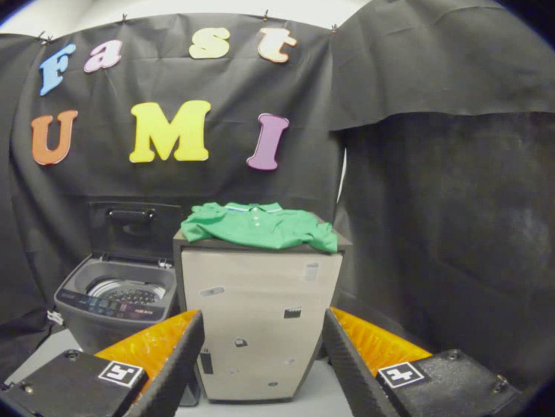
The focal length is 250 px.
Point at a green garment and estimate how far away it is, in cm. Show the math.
Pixel: (263, 226)
Edges: (184, 220), (332, 229)
Apparent size = sqrt((332 - 184)^2 + (229 - 220)^2) = 148 px
Real size ≈ 33.5 cm
Depth = focal length * real size / apparent size = 250 * 33.5 / 148 = 56.6 cm
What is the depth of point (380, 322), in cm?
83.6
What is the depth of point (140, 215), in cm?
71.9
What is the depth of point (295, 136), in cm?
108.7
